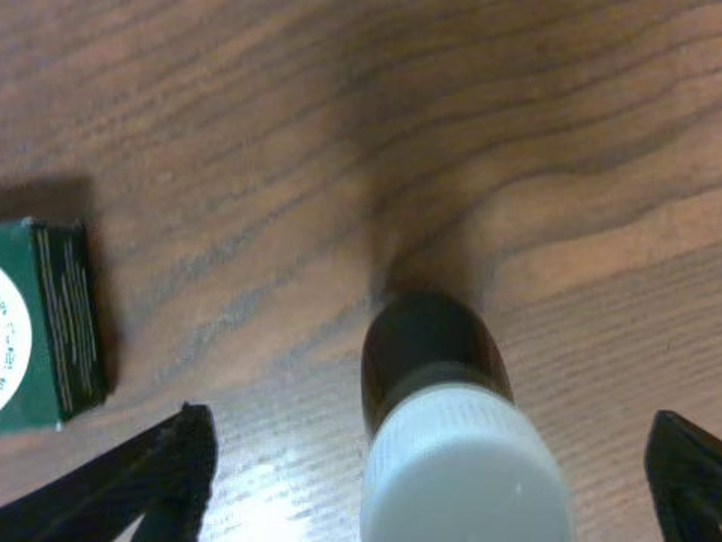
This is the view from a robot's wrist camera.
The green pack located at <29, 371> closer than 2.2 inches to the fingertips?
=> no
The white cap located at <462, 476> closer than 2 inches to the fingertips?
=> yes
